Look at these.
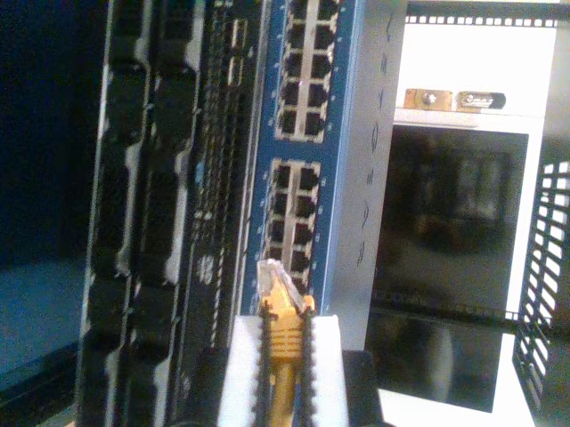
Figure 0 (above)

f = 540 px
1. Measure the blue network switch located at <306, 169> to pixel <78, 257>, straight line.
11.8 in.
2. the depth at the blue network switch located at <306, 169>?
10.8 in.
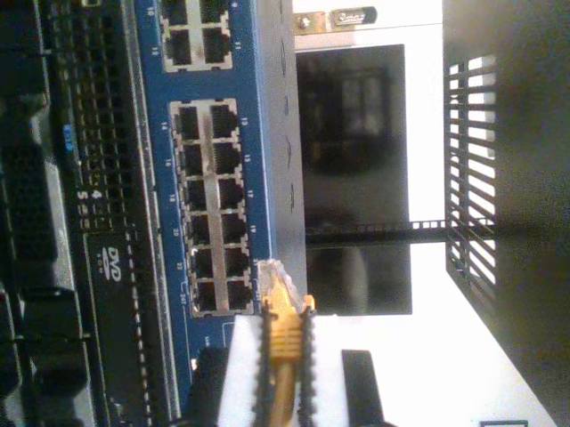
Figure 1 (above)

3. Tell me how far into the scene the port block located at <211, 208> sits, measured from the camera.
8.4 in.
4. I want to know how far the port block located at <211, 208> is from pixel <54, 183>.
2.3 in.
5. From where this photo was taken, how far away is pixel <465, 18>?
19.7 in.
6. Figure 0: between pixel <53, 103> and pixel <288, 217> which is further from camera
Pixel <53, 103>.
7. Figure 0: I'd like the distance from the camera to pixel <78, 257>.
19.3 in.
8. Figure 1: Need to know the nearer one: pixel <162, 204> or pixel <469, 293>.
Pixel <162, 204>.
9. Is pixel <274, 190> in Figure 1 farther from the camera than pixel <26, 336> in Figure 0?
No.
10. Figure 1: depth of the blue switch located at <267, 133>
8.6 in.
